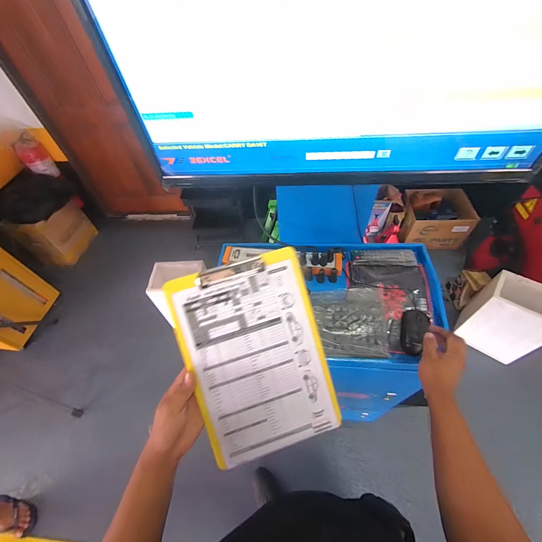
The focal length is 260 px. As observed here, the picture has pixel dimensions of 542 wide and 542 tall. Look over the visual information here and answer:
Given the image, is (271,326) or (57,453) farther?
(57,453)

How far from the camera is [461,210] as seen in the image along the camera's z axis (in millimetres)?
1877

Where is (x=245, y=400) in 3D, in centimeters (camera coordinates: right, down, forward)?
(-4.5, 22.8, 46.1)

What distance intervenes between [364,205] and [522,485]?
1.663 metres

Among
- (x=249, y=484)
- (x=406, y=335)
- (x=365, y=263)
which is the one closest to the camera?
(x=406, y=335)

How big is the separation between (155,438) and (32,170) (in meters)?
2.409

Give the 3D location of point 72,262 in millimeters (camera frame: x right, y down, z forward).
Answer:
(-1715, -73, 2251)

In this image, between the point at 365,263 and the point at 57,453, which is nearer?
the point at 365,263

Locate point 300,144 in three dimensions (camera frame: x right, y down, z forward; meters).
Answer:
(0.054, -0.232, 0.478)

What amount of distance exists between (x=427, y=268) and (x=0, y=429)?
227.4cm

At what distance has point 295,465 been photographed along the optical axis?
4.576ft

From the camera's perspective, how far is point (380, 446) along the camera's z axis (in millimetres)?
1265

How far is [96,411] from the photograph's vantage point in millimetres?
1489

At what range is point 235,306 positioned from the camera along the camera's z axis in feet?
1.482

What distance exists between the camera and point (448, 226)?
5.836ft

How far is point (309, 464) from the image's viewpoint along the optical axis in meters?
1.372

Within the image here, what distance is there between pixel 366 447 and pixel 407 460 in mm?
181

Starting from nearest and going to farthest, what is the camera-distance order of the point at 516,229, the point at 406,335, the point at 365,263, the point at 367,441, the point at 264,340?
the point at 264,340
the point at 406,335
the point at 365,263
the point at 367,441
the point at 516,229

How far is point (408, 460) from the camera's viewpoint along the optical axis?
1179 mm

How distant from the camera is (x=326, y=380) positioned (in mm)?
474

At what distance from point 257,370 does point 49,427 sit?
1.675 m

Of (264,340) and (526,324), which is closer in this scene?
(264,340)

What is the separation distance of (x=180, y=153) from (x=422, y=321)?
663mm
